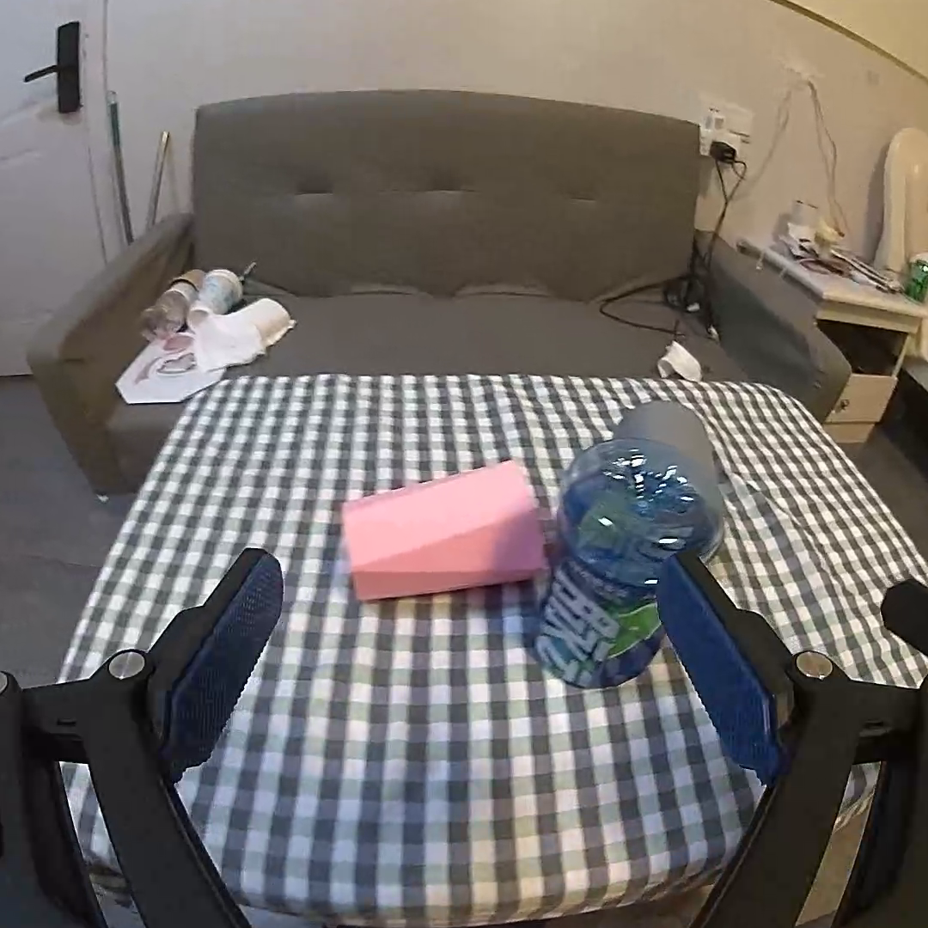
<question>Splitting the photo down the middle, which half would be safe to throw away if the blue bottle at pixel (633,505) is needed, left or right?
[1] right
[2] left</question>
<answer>[2] left</answer>
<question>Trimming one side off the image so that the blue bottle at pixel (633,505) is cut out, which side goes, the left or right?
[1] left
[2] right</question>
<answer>[2] right</answer>
